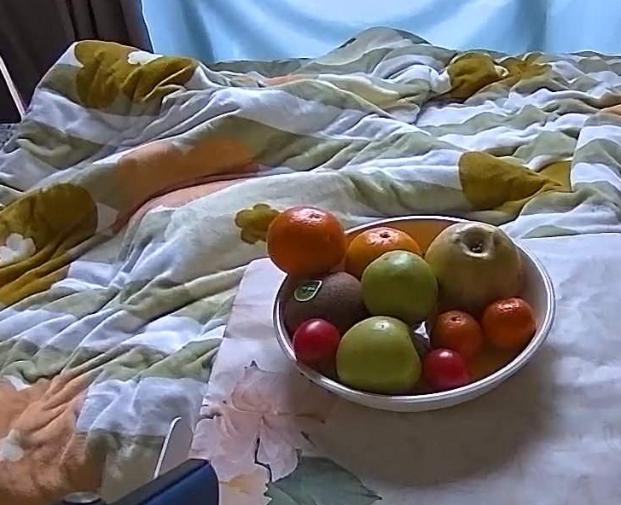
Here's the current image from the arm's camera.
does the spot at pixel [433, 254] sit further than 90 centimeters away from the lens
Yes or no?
No
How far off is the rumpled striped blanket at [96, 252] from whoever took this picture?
98.1 centimeters
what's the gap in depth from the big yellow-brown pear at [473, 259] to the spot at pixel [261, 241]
46.4 centimeters
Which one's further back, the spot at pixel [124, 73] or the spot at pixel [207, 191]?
The spot at pixel [124, 73]
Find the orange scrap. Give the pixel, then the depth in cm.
This image doesn't seem to have an orange scrap in it.
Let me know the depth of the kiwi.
42.7 centimeters
